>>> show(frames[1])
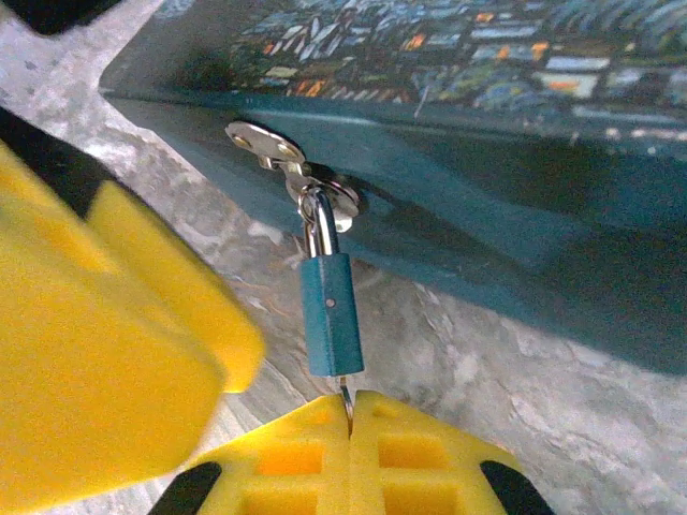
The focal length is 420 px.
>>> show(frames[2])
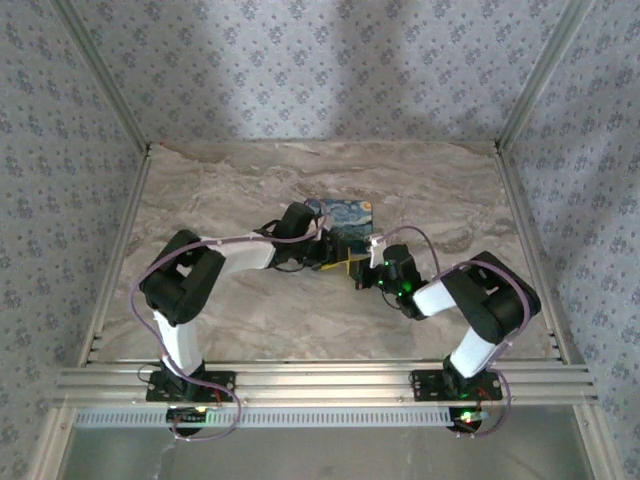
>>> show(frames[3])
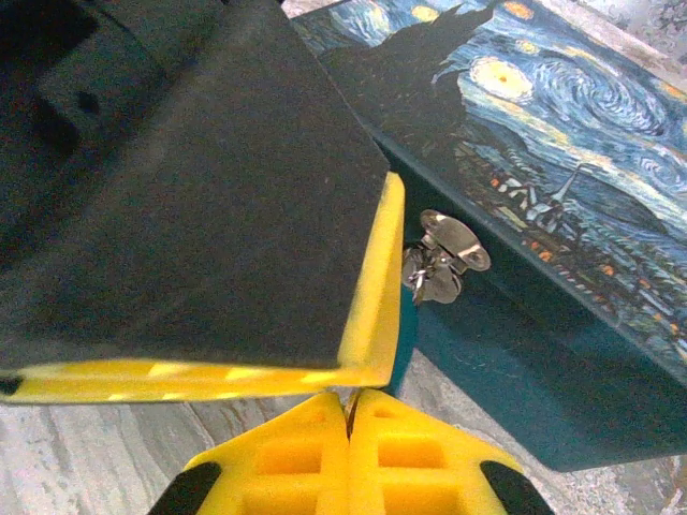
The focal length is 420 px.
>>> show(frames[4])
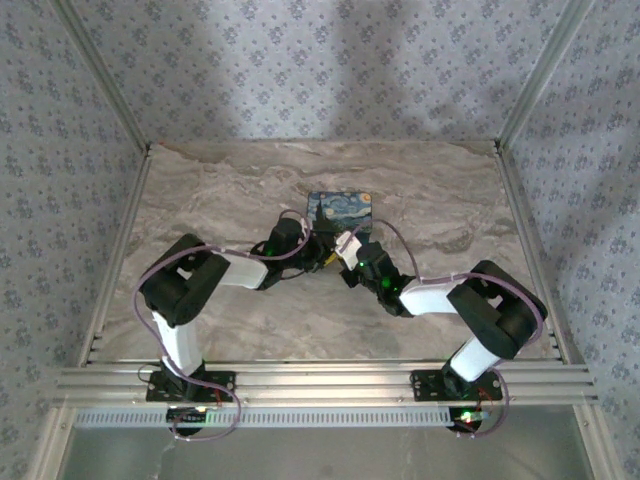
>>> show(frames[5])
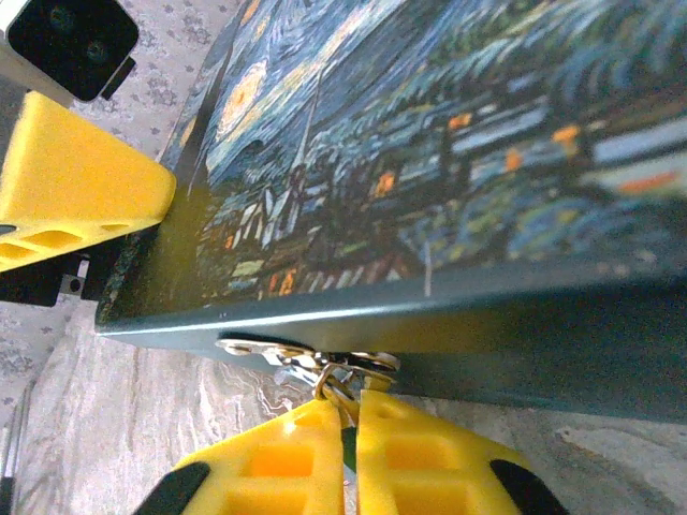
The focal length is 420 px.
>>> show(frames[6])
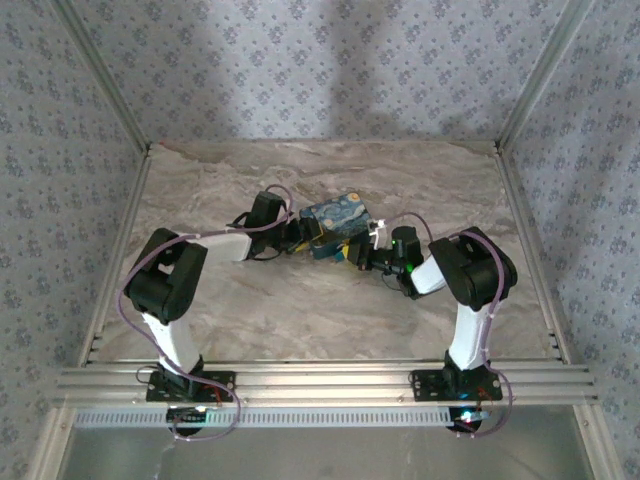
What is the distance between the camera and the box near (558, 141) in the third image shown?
Depth: 12.6cm.

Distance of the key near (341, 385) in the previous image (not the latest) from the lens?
It's 9.1cm away.

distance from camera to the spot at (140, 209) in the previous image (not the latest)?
Estimated at 11.3cm.

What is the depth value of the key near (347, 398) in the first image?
Roughly 8.7cm.

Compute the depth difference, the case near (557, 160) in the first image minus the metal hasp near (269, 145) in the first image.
Depth difference is -3.6cm.

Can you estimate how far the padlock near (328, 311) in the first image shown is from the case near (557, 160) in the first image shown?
Roughly 5.2cm in a straight line.

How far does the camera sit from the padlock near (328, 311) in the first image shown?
8.6cm from the camera.

